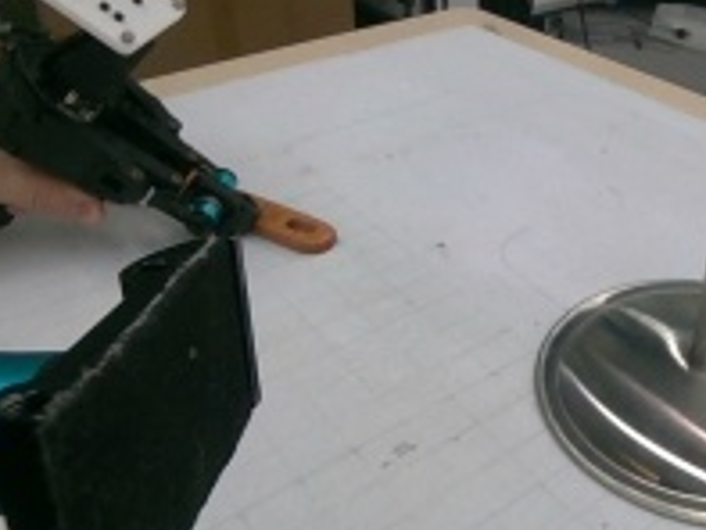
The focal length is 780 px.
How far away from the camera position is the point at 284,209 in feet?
1.463

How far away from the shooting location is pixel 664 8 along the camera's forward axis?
2.612 meters

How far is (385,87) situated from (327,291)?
0.273 metres

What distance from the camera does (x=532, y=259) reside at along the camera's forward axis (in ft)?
1.335

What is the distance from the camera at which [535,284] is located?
0.389 meters

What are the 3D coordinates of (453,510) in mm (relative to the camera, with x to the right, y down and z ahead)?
(37, 89, 283)

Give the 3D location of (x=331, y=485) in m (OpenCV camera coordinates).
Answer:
(-0.007, 0.082, 0.300)

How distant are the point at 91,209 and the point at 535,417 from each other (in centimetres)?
25.3

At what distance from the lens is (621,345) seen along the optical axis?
0.332 meters

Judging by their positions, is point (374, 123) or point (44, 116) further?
point (374, 123)

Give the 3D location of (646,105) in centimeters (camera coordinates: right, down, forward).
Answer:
(22.0, -12.0, 55.5)

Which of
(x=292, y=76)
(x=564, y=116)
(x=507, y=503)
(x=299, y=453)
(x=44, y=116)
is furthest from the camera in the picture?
(x=292, y=76)

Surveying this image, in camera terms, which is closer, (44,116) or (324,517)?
(324,517)

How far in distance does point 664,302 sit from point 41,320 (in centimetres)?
30.0

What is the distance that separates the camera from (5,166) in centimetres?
41.5

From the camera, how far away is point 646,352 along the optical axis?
0.325m

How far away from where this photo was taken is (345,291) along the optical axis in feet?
1.313

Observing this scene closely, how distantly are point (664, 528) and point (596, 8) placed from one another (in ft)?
9.662

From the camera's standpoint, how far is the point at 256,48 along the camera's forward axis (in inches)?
83.27

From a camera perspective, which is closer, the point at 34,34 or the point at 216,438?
the point at 216,438

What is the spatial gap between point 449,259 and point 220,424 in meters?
0.333

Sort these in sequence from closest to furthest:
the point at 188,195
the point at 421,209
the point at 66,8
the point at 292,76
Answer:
the point at 66,8, the point at 188,195, the point at 421,209, the point at 292,76

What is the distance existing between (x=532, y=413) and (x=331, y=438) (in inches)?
3.21
